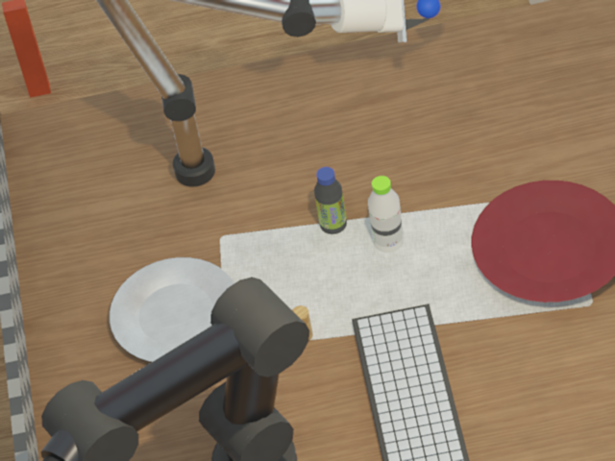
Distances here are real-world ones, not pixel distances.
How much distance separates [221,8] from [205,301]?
19.62 inches

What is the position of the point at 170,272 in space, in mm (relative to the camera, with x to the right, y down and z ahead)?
(-231, 70, 3439)

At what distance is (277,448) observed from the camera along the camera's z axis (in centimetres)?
308.2

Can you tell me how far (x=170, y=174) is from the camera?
359.6 cm

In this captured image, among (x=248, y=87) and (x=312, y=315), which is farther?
(x=248, y=87)

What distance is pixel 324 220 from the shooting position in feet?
11.292

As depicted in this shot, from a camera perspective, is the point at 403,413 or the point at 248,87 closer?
the point at 403,413

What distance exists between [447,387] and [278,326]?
0.434 meters

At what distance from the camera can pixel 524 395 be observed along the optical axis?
321.6 centimetres

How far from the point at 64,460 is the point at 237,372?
0.281 meters

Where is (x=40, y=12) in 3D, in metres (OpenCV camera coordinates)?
(-0.649, -0.532, 4.963)

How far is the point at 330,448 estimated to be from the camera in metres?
3.193

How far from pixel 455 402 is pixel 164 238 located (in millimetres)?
612

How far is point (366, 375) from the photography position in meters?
3.256

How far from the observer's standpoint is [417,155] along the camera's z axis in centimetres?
356.0

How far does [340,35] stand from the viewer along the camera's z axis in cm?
479.9

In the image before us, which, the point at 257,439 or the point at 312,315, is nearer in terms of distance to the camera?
the point at 257,439
